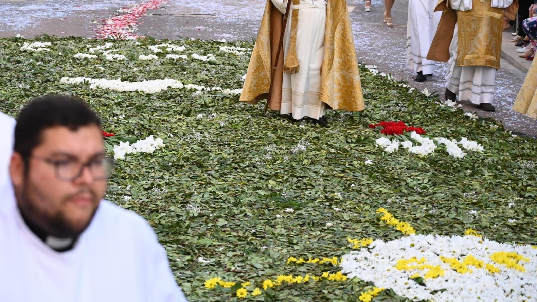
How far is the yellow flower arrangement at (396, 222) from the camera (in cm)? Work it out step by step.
Opposite edges: (376, 210), (415, 233)
True span ~ 31.3 cm
Apparent span = sqrt((415 - 376)**2 + (233 - 210)**2) = 45 px
Focal length ~ 950 px
Depth = focal length * true span / apparent span = 950 * 31.3 / 45 = 660.8 cm
